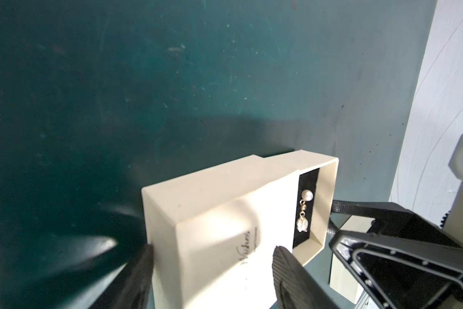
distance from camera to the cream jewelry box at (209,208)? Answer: Its depth is about 7.7 centimetres.
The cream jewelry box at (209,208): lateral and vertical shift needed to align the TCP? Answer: Shift it 0.2 centimetres to the left and 3.3 centimetres up.
